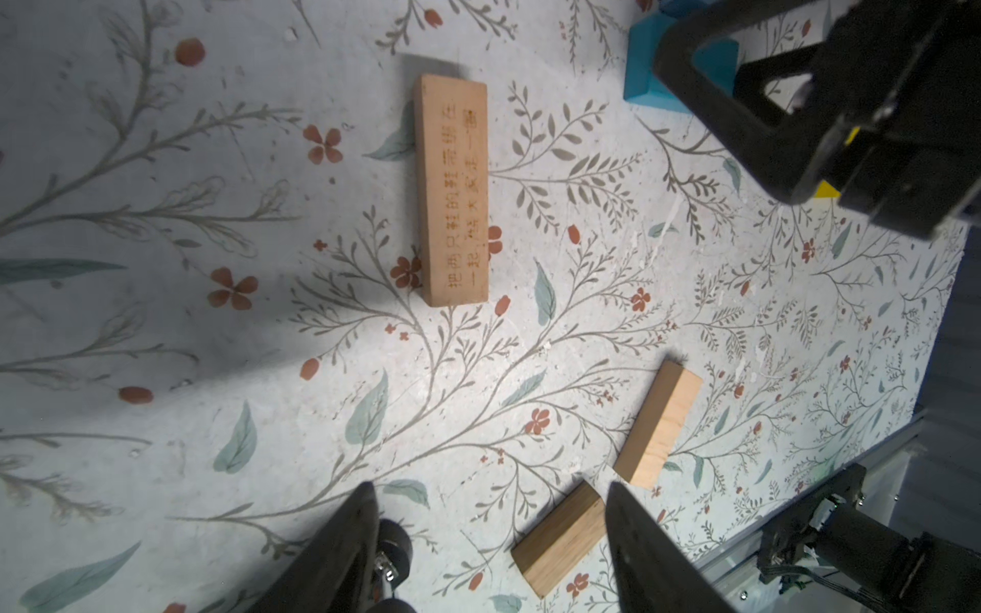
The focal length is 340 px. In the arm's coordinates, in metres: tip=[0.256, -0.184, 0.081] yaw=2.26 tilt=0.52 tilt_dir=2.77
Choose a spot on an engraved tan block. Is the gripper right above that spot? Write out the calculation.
Engraved tan block: pixel (454, 191)
Spot straight below the gripper: (424, 398)
Gap right in the picture ≈ 0.011 m
Gap up in the picture ≈ 0.081 m
Picture right, in the arm's axes = (cos(yaw), sin(yaw)) = (cos(2.26), sin(2.26)) = (-0.636, 0.772)
Picture up, in the arm's axes = (-sin(yaw), cos(yaw)) = (-0.772, -0.636)
Move = gap right × picture right + gap up × picture up = 0.011 × (-0.636, 0.772) + 0.081 × (-0.772, -0.636) = (-0.070, -0.043) m
Goal = tip + move = (0.256, -0.184) + (-0.070, -0.043) = (0.186, -0.227) m
Distance to move = √((-0.070)² + (-0.043)²) = 0.082 m
Lined up (within 0.02 m)? 0.082 ≥ 0.02, so no
